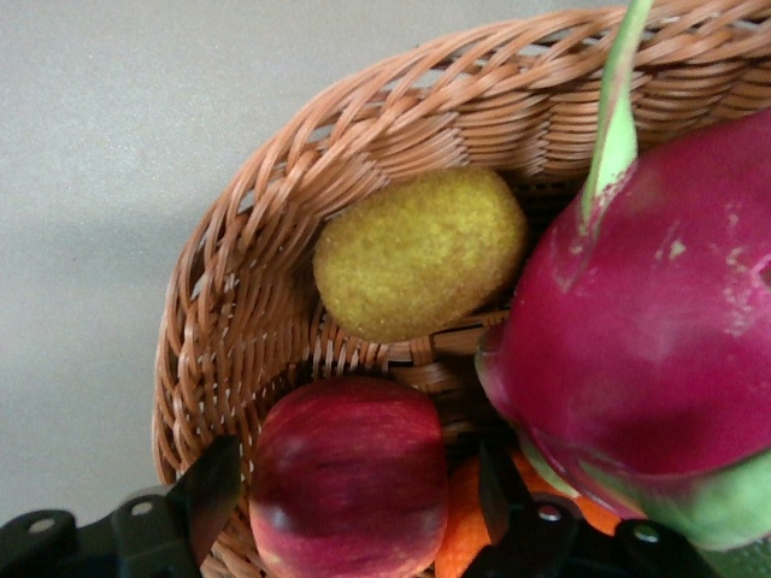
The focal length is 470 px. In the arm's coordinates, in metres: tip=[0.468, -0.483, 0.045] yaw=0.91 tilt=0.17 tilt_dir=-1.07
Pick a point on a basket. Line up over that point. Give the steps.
Basket: pixel (499, 95)
Going straight down, the gripper lands at: (359, 470)
Gap right in the picture ≈ 0.042 m
Gap up in the picture ≈ 0.120 m
Picture right, in the arm's axes = (cos(yaw), sin(yaw)) = (cos(0.91), sin(0.91)) = (0.614, 0.790)
Picture up, in the arm's axes = (-sin(yaw), cos(yaw)) = (-0.790, 0.614)
Move = gap right × picture right + gap up × picture up = 0.042 × (0.614, 0.790) + 0.120 × (-0.790, 0.614) = (-0.069, 0.107) m
Target = tip + move = (0.468, -0.483) + (-0.069, 0.107) = (0.399, -0.376) m
Length of the move = √((-0.069)² + 0.107²) = 0.127 m
Lined up already (within 0.02 m)? 0.127 ≥ 0.02, so no
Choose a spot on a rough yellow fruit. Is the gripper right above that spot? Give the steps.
Rough yellow fruit: pixel (418, 253)
Going straight down, the gripper lands at: (359, 470)
Gap right in the picture ≈ 0.021 m
Gap up in the picture ≈ 0.079 m
Picture right, in the arm's axes = (cos(yaw), sin(yaw)) = (cos(0.91), sin(0.91)) = (0.614, 0.790)
Picture up, in the arm's axes = (-sin(yaw), cos(yaw)) = (-0.790, 0.614)
Move = gap right × picture right + gap up × picture up = 0.021 × (0.614, 0.790) + 0.079 × (-0.790, 0.614) = (-0.050, 0.065) m
Target = tip + move = (0.468, -0.483) + (-0.050, 0.065) = (0.418, -0.418) m
Length of the move = √((-0.050)² + 0.065²) = 0.082 m
Lined up (within 0.02 m)? 0.082 ≥ 0.02, so no
